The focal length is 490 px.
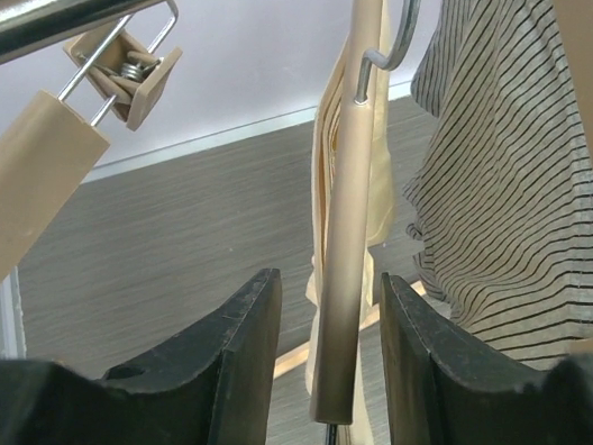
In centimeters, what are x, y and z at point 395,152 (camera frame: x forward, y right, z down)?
(69.5, 14.5, -10.2)

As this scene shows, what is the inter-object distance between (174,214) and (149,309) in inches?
5.21

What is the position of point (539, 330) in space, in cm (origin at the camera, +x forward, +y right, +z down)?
(19.9, 10.4, 4.6)

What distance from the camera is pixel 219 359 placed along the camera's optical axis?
80 mm

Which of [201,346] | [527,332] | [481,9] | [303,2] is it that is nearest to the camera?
[201,346]

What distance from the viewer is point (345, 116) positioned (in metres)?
0.161

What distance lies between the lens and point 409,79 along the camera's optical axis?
0.734 m

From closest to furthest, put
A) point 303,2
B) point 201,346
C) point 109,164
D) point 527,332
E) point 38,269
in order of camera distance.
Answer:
point 201,346 → point 527,332 → point 303,2 → point 38,269 → point 109,164

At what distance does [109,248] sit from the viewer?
26.17 inches

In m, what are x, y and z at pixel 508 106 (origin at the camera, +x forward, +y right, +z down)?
(0.218, 0.098, -0.054)

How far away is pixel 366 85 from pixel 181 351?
10.8cm

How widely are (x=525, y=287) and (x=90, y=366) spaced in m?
0.552

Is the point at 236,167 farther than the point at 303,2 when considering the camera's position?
Yes

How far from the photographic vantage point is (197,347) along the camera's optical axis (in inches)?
3.41

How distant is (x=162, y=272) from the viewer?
64.8 cm

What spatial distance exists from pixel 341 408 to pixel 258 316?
2.10 inches

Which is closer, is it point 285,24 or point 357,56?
point 357,56

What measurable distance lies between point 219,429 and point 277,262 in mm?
578

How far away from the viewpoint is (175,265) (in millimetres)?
650

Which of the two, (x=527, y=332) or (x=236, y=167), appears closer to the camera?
(x=527, y=332)

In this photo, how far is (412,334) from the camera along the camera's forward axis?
3.59 inches

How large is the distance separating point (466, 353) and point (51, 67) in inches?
23.03

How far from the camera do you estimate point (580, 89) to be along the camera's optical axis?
177 millimetres
